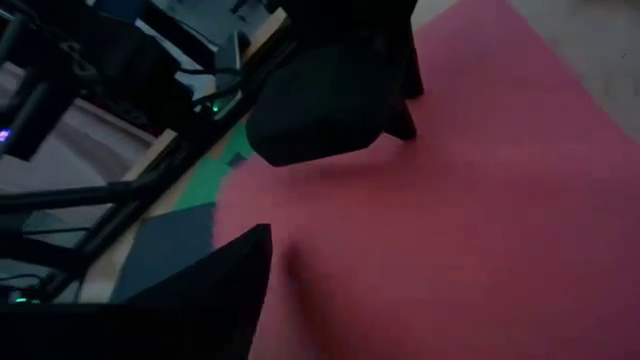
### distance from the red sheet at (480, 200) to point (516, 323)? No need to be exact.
Approx. 11cm.

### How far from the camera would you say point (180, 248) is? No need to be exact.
Approx. 37cm.

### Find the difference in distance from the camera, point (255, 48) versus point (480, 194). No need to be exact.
Approx. 27cm.

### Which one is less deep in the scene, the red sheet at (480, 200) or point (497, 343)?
Point (497, 343).

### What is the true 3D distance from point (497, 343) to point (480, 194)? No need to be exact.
Approx. 11cm.

